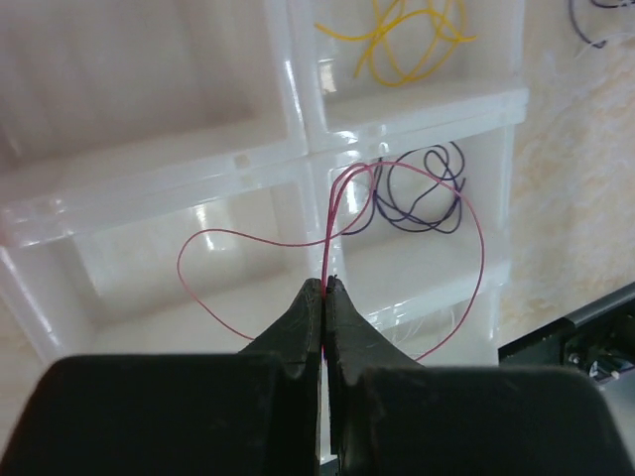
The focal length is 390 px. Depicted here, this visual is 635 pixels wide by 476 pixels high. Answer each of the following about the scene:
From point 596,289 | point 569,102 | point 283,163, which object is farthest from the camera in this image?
point 596,289

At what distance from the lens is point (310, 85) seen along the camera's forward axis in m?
0.186

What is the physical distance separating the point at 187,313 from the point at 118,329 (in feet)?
0.157

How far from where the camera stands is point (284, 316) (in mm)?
103

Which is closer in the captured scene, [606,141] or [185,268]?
[185,268]

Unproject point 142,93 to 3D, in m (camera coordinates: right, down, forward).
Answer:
(-0.107, -0.086, 0.229)

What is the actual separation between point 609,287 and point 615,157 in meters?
0.184

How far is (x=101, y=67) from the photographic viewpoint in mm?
217

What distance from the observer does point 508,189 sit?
311 millimetres

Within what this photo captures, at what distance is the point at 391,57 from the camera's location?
0.887ft

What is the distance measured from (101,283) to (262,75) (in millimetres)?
179

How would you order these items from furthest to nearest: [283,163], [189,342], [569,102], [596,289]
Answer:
[596,289], [569,102], [189,342], [283,163]

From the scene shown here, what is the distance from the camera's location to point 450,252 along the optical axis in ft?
1.000

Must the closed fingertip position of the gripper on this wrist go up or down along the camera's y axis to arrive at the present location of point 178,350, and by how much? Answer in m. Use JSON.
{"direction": "down", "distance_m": 0.057}

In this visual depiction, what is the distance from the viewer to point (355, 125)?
202 millimetres

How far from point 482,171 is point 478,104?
9.8 cm

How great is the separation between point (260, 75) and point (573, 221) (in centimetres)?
37.9

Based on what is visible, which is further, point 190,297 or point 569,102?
point 569,102

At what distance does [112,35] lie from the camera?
21.3 centimetres

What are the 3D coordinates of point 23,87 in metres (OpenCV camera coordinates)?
(-0.162, -0.082, 0.208)

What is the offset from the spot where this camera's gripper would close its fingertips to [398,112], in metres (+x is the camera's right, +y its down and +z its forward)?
(0.041, -0.088, 0.062)

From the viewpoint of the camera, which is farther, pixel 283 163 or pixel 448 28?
pixel 448 28

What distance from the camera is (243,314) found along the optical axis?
287mm

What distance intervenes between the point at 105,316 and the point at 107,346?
0.022m

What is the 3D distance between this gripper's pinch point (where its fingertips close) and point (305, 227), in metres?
0.072

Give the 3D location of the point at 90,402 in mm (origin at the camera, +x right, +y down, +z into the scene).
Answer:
(-19, 14, 32)

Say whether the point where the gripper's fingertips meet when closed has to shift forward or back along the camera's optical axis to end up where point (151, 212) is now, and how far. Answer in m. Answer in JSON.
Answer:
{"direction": "forward", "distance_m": 0.035}
